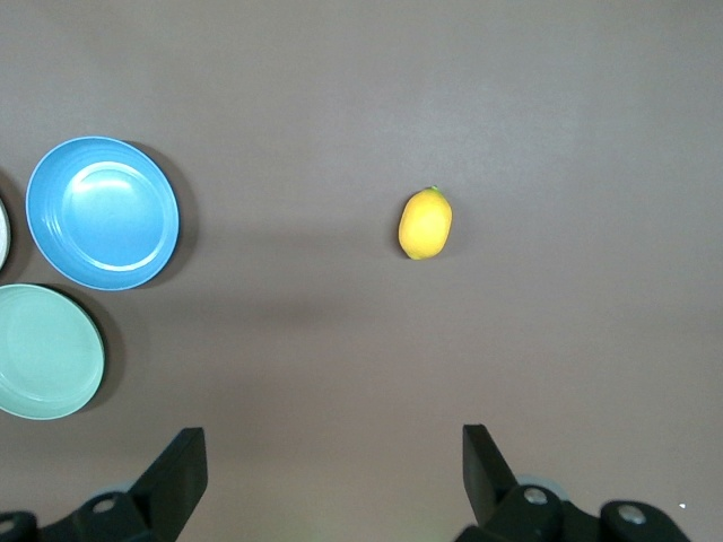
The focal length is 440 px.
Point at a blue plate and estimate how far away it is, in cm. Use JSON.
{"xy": [102, 208], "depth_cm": 56.6}
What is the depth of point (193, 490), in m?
0.137
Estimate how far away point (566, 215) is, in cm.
55.9
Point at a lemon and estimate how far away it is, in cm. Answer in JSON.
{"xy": [425, 223], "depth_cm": 51.4}
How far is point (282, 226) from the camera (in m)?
0.573
